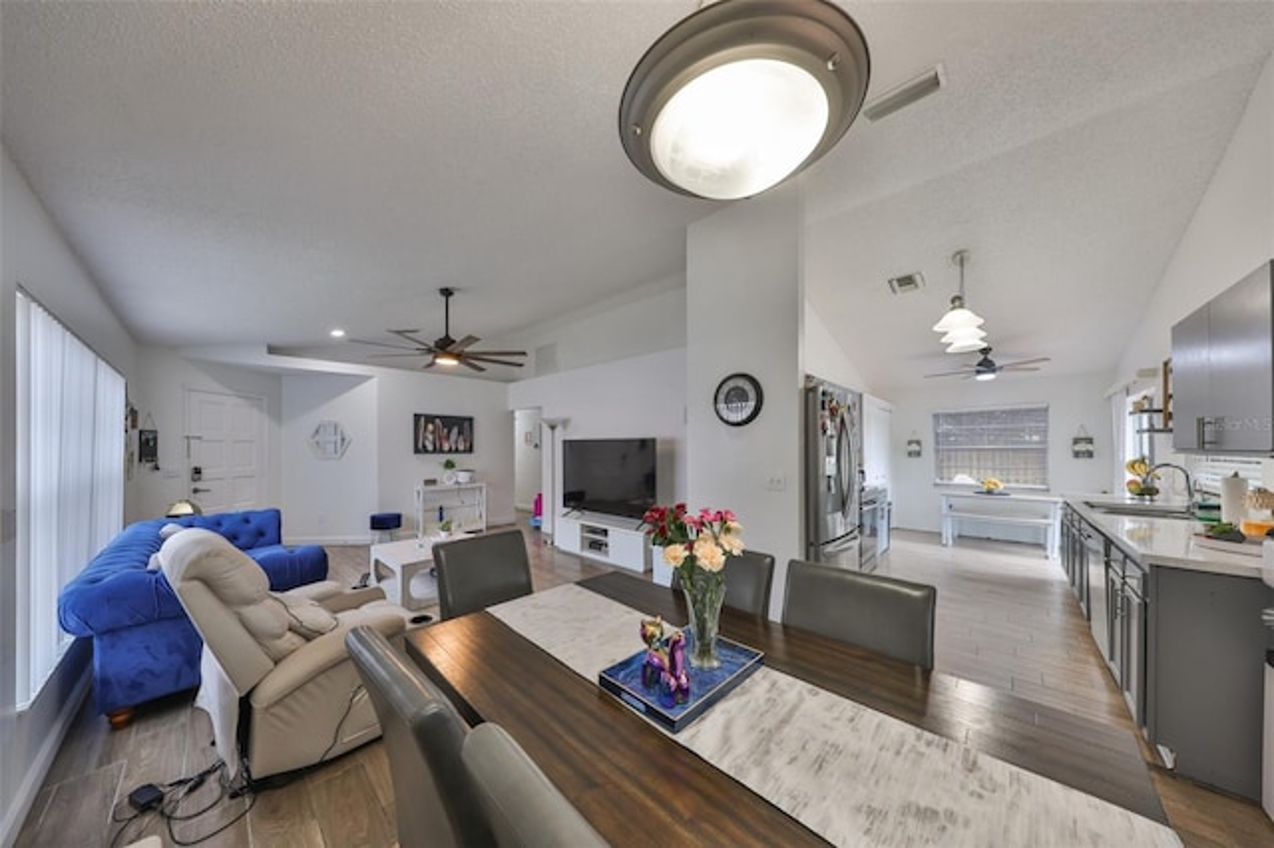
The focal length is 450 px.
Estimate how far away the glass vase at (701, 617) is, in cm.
128.8
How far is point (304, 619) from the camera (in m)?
2.10
